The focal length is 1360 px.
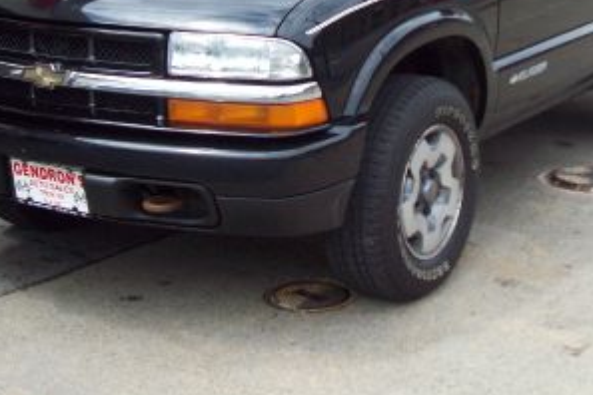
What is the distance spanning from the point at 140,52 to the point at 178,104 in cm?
23

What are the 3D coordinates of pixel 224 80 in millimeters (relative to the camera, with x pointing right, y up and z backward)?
(-226, 368, -4298)

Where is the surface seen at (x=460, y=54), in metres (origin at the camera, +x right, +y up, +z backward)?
(0.63, 0.55, -5.21)

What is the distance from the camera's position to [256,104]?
4266mm

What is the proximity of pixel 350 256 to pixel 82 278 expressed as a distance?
1156 millimetres

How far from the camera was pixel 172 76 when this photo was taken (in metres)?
4.34

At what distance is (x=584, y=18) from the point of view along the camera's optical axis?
5957 millimetres

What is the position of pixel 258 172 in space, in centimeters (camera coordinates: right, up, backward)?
(-12, 8, -426)

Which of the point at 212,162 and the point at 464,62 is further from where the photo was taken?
the point at 464,62

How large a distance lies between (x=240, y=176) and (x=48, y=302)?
116 cm

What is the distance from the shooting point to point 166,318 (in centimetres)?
488

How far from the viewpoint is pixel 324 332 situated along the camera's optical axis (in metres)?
4.71

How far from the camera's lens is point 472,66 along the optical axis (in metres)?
5.25

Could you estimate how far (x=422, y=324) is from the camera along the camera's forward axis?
4776mm

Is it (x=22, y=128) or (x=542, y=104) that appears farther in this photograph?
(x=542, y=104)

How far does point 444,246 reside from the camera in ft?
16.4

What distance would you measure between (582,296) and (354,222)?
980 mm

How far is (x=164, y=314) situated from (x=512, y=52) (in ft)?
5.69

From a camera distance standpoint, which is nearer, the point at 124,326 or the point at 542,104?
the point at 124,326

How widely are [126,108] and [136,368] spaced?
83cm

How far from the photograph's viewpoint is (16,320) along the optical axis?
16.0 feet
